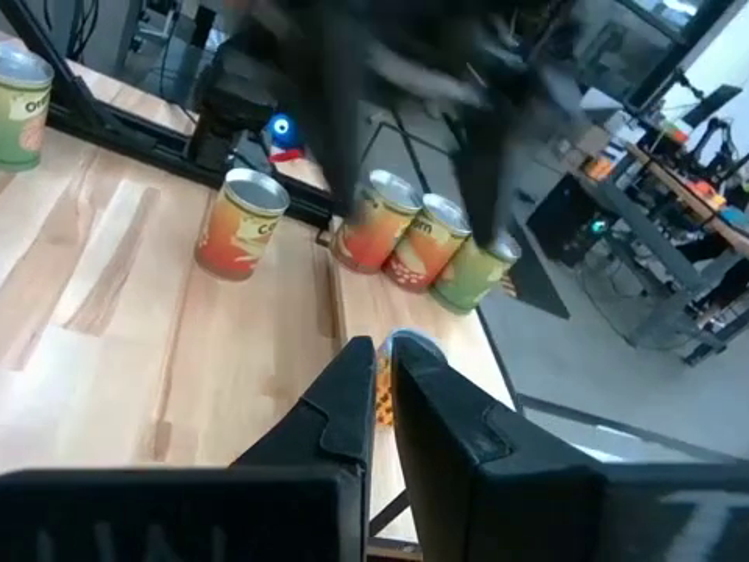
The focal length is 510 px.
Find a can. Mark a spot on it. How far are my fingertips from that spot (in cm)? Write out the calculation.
Where the fingertips would meet: pixel (393, 364), depth ≈ 10.9 cm
Can: pixel (252, 200), depth ≈ 48.7 cm
Forward = object depth - fingertip depth = 48.7 - 10.9 = 37.8 cm
Right of the fingertips ≈ -9.8 cm
Down from the fingertips ≈ -9.3 cm
Total distance = √(forward² + right² + down²) = √(37.8² + (-9.8)² + (-9.3)²) = 40.1 cm
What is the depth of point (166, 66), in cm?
242.9
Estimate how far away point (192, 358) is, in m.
0.443
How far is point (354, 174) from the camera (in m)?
0.218
